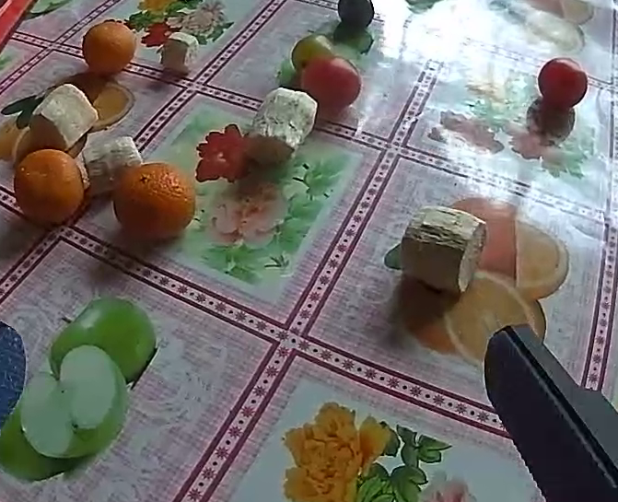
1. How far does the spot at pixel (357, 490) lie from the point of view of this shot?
From the viewpoint of this photo, the spot at pixel (357, 490) is 19.1cm away.
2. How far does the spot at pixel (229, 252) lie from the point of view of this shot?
From the viewpoint of this photo, the spot at pixel (229, 252) is 25.1cm away.
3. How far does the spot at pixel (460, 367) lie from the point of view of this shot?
From the viewpoint of this photo, the spot at pixel (460, 367) is 21.9cm away.
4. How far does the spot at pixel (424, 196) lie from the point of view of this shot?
From the viewpoint of this photo, the spot at pixel (424, 196) is 27.4cm away.
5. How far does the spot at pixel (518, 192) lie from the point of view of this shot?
From the viewpoint of this photo, the spot at pixel (518, 192) is 27.5cm away.
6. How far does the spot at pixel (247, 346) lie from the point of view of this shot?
From the viewpoint of this photo, the spot at pixel (247, 346) is 22.3cm away.
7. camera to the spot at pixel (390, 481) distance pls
From where the picture was taken, the spot at pixel (390, 481) is about 19.3cm away.
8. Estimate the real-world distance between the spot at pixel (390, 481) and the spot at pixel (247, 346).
The distance of the spot at pixel (390, 481) from the spot at pixel (247, 346) is about 7.7cm.
